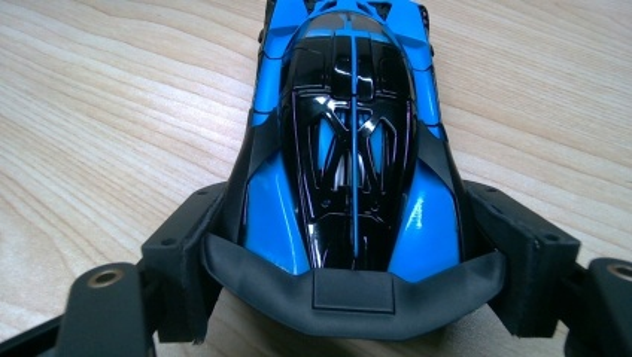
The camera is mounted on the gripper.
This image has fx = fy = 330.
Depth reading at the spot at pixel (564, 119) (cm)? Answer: The camera sees the spot at pixel (564, 119) at a depth of 13.6 cm.
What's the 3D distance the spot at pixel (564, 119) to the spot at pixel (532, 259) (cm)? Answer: The spot at pixel (564, 119) and the spot at pixel (532, 259) sit about 10.7 cm from each other.
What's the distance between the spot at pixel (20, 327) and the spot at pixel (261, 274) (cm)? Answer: Measured in 3D, the distance from the spot at pixel (20, 327) to the spot at pixel (261, 274) is 8.3 cm.
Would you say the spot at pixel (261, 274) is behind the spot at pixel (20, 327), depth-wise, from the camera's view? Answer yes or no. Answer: No.
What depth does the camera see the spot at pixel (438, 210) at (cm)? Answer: By my estimate, the spot at pixel (438, 210) is 7.4 cm from the camera.
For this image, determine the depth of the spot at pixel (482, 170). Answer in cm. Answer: The camera sees the spot at pixel (482, 170) at a depth of 12.2 cm.
